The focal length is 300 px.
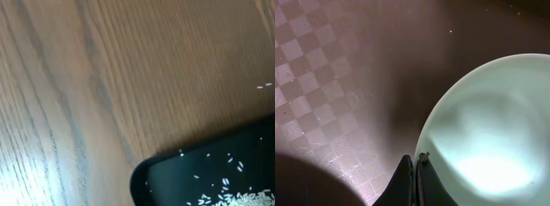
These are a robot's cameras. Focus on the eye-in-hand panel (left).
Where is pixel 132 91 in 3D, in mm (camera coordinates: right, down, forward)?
(-6, -11, 322)

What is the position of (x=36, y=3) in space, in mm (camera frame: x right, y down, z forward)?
(-107, -105, 334)

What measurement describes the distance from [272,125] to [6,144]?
0.28m

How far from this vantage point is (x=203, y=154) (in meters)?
0.31

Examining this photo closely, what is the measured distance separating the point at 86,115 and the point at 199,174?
0.13 meters

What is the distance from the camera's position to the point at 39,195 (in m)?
0.31

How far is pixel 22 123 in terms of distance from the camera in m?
0.32

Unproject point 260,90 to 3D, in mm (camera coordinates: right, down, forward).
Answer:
(134, -14, 323)

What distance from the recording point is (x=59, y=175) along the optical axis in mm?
309

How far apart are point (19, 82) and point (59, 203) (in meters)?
0.13

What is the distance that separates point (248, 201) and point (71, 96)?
0.703 ft

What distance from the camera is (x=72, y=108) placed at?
0.32 metres

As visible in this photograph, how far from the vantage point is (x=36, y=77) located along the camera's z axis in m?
0.32

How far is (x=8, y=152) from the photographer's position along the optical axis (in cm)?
31.2

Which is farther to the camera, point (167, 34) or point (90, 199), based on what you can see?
point (167, 34)

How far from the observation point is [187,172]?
307 millimetres

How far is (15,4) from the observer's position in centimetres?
33.4

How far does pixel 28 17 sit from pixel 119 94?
0.13 m

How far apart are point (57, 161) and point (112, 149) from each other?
5.7 centimetres
